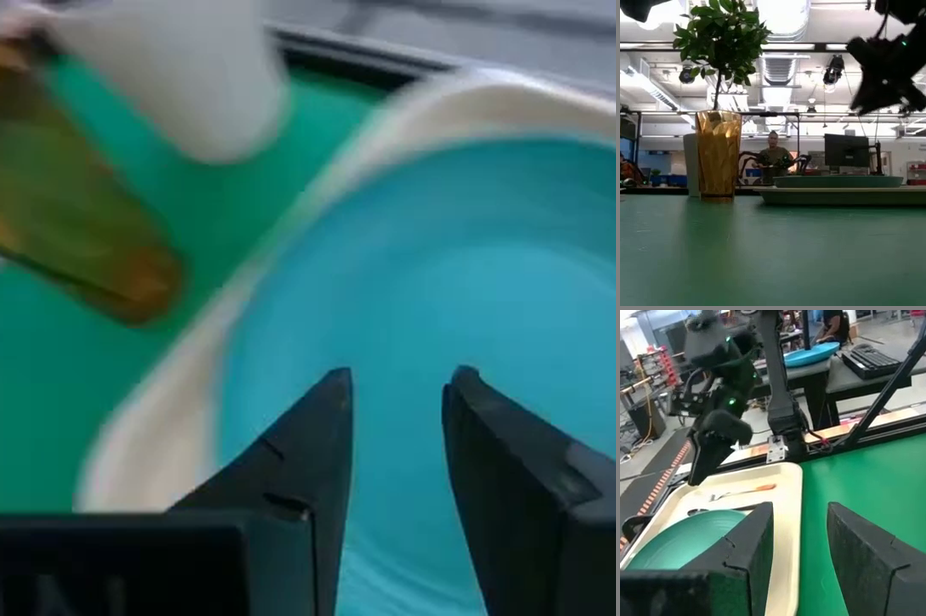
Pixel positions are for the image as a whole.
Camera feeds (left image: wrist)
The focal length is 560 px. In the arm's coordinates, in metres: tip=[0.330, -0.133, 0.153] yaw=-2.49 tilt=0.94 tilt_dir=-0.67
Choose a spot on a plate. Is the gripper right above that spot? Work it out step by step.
Plate: pixel (582, 326)
Going straight down, the gripper lands at: (501, 535)
Error right in the picture: about 0.053 m
Error up in the picture: about 0.097 m
Picture right, in the arm's axes = (cos(yaw), sin(yaw)) = (cos(-2.49), sin(-2.49)) = (-0.795, -0.606)
Picture up, in the arm's axes = (-sin(yaw), cos(yaw)) = (0.606, -0.795)
Move = error right * picture right + error up * picture up = 0.053 * (-0.795, -0.606) + 0.097 * (0.606, -0.795) = (0.017, -0.109) m
Target = tip + move = (0.330, -0.133) + (0.017, -0.109) = (0.347, -0.242) m
Distance to move = sqrt(0.017^2 + (-0.109)^2) = 0.110 m
Lined up (within 0.02 m)? 0.110 >= 0.02, so no
